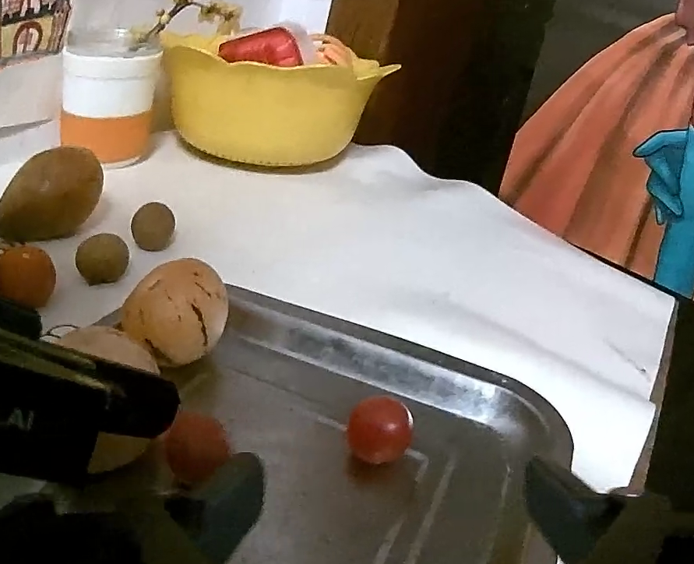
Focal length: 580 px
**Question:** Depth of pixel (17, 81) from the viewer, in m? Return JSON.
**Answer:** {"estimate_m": 0.394}

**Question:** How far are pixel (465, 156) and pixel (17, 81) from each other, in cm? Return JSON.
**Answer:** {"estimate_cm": 59.2}

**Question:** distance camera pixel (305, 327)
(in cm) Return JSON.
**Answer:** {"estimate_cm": 26.8}

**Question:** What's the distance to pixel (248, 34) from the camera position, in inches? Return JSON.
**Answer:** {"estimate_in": 18.3}

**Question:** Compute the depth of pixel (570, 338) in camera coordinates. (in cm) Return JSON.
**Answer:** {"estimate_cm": 34.1}

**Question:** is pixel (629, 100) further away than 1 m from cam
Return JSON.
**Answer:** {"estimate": false}

